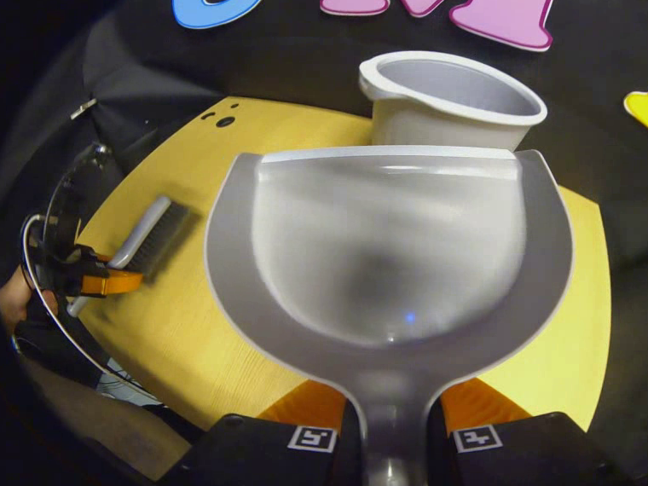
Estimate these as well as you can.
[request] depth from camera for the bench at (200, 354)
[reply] roughly 0.302 metres
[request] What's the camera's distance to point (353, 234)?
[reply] roughly 0.163 metres
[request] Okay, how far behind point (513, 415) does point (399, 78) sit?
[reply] roughly 0.236 metres
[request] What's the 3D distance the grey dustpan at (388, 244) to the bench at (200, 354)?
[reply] roughly 0.297 metres
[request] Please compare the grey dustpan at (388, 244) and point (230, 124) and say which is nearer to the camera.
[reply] the grey dustpan at (388, 244)
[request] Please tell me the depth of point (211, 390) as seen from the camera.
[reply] roughly 0.276 metres
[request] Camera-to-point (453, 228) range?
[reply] roughly 0.148 metres
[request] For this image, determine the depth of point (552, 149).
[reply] roughly 0.328 metres
